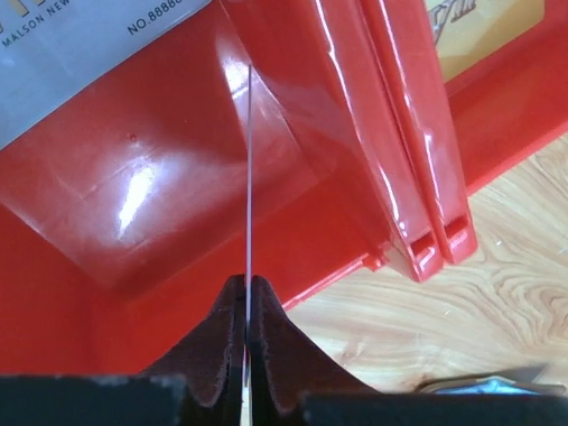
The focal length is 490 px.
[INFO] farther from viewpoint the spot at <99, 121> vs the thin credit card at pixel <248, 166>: thin credit card at pixel <248, 166>
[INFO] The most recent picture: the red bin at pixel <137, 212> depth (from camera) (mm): 181
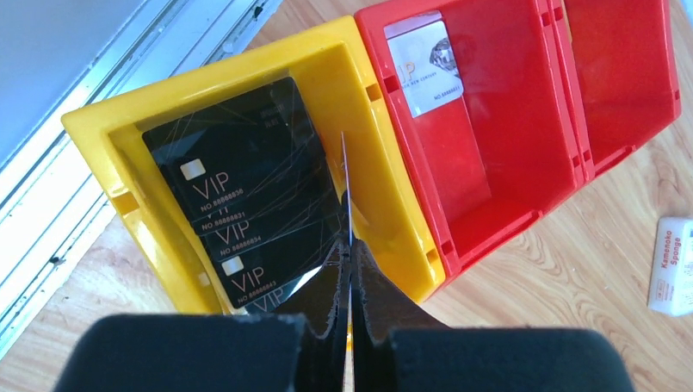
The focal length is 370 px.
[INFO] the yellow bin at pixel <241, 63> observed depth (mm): 148
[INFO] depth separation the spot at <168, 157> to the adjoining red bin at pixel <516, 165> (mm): 69
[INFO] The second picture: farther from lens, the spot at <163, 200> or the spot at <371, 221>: spot at <371, 221>
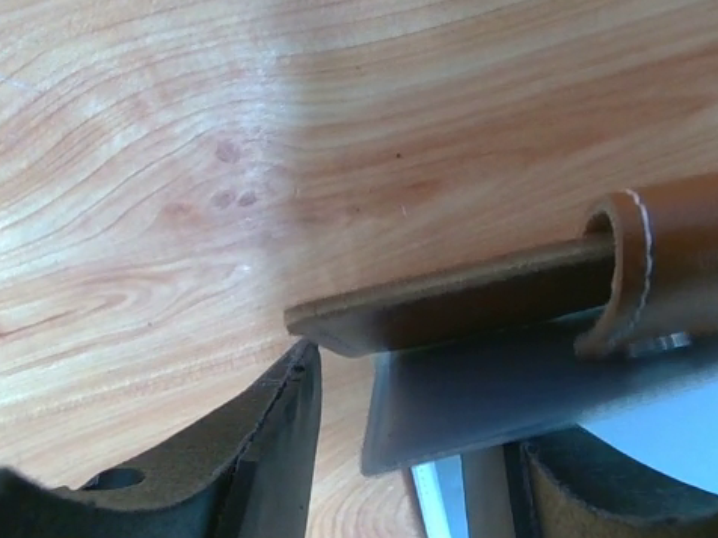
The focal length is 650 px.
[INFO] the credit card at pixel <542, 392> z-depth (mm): 94
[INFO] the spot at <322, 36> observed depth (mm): 135
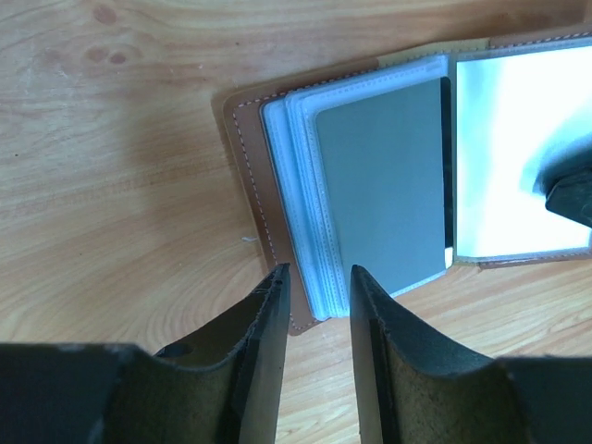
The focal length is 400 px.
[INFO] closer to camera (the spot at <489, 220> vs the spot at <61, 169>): spot at <61, 169>
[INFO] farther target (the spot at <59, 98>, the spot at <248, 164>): spot at <248, 164>
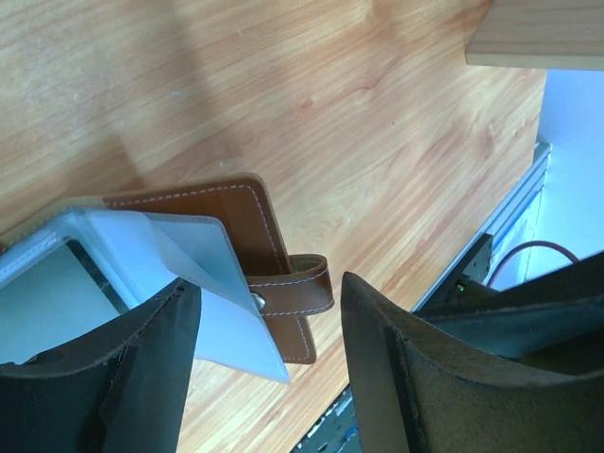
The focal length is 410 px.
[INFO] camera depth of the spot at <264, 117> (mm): 207
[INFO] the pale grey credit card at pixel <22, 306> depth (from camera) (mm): 139
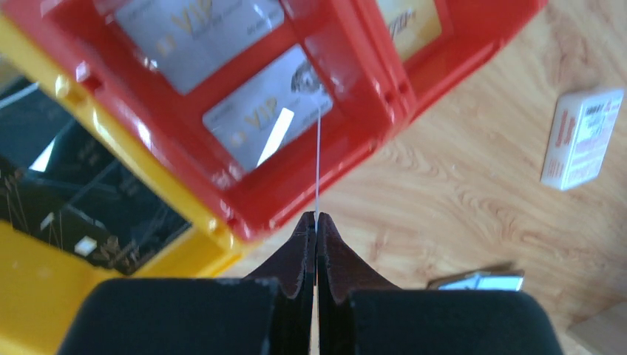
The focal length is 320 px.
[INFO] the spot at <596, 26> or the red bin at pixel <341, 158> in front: red bin at pixel <341, 158>
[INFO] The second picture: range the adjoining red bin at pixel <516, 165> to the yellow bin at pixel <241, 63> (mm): 208
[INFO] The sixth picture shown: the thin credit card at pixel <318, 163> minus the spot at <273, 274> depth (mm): 159
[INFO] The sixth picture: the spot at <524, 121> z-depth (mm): 350
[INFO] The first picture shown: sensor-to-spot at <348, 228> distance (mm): 187
